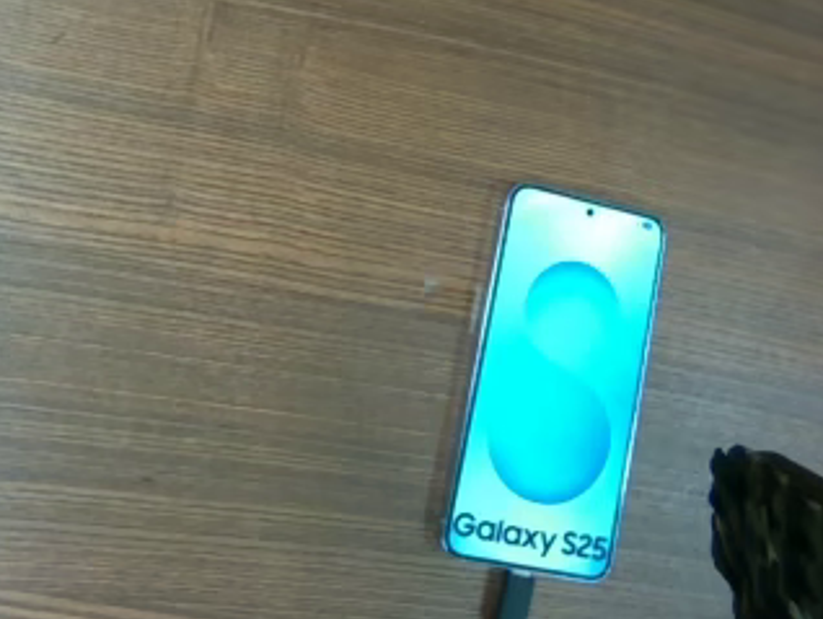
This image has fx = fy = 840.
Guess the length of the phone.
It's about 5.7 inches long.
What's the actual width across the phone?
About 2.7 inches across.
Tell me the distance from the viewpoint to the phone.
Depth: 12.8 inches.
